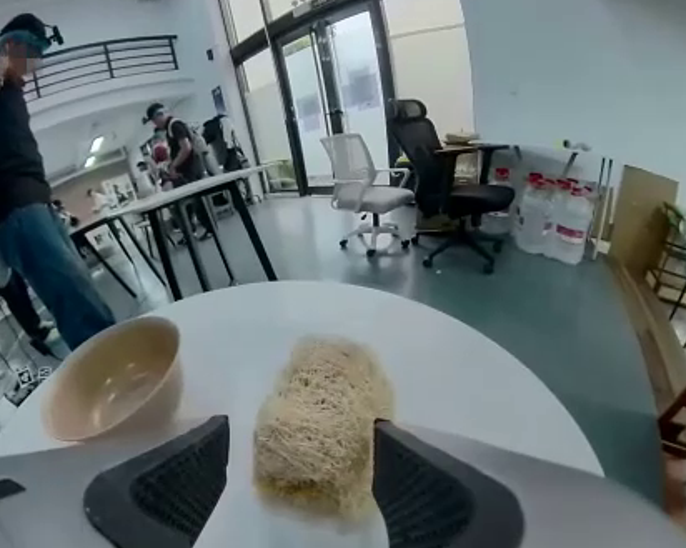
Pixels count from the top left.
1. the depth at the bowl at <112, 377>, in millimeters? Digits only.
147
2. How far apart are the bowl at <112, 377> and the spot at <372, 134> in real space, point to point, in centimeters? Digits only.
343.3
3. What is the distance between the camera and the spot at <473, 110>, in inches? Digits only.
83.4
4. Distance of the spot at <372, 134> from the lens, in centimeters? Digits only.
298.8
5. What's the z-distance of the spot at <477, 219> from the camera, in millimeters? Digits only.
1609
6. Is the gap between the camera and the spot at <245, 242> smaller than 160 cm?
no
